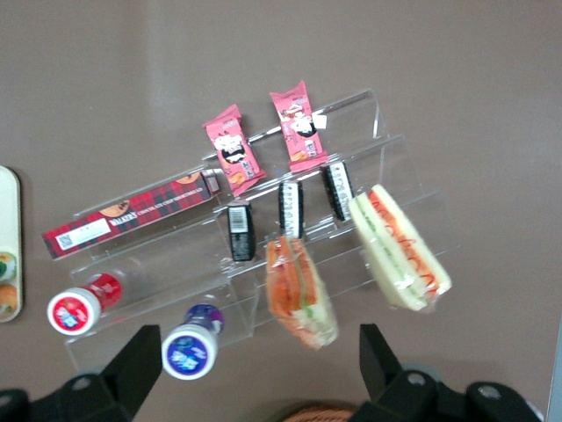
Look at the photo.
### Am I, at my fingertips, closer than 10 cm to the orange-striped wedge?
No

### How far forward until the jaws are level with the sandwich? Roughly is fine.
20 cm

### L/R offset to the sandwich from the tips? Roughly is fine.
Right 13 cm

